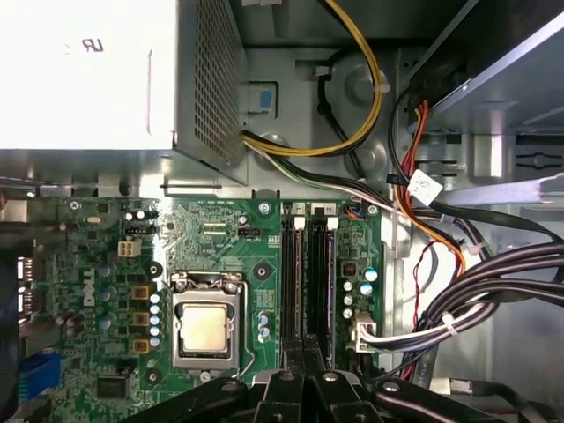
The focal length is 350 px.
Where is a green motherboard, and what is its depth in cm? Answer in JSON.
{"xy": [142, 272], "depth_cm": 24.0}
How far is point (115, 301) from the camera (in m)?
0.241
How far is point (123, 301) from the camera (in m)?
0.241
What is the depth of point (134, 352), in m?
0.240
